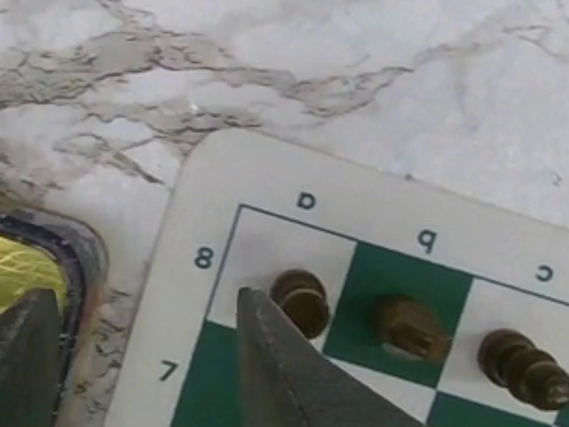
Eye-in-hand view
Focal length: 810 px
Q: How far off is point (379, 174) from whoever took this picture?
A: 24.8 cm
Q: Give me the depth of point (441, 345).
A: 21.9 cm
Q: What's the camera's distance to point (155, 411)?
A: 24.8 cm
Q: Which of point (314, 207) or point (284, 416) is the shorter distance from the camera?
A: point (284, 416)
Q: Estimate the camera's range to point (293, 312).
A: 22.9 cm
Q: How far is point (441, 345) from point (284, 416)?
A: 13.6 cm
